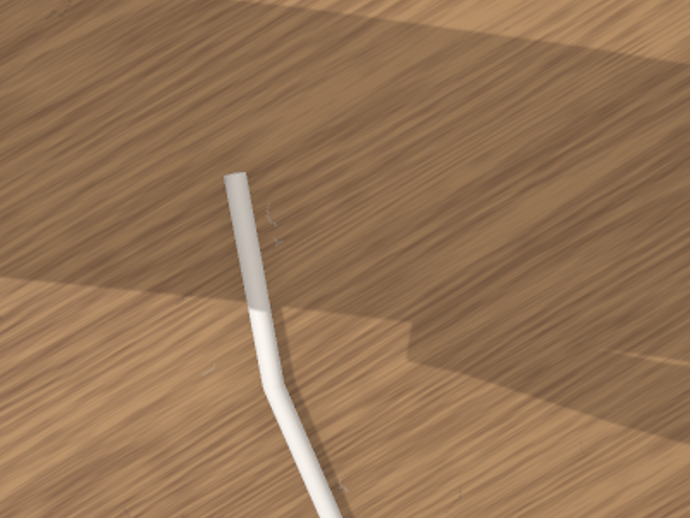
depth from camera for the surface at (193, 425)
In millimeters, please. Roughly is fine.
232 mm

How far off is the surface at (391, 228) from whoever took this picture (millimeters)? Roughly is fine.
235 mm

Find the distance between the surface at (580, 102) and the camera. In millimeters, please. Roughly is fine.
239 mm

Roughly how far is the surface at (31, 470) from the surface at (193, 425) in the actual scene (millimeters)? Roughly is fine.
37 mm

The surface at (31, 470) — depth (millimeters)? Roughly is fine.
227 mm

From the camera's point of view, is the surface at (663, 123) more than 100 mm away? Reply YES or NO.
YES

